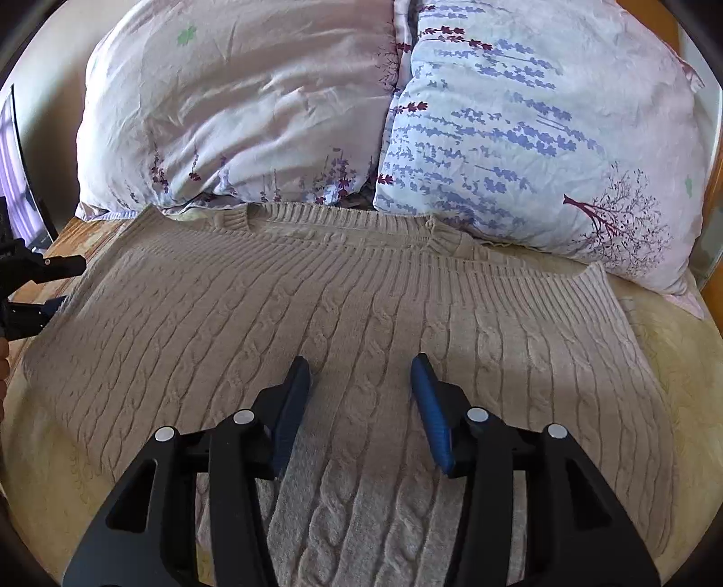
measured depth of point (222, 350) ... 11.9 centimetres
estimated depth of point (339, 132) ... 20.2 centimetres
point (336, 97) camera range ... 19.4 centimetres
lens-to-point (271, 279) distance ... 16.1 centimetres
point (241, 388) depth (from camera) ... 10.8 centimetres
d(point (339, 132), point (161, 367)) ... 21.1 centimetres
point (413, 358) range from camera ... 11.5 centimetres
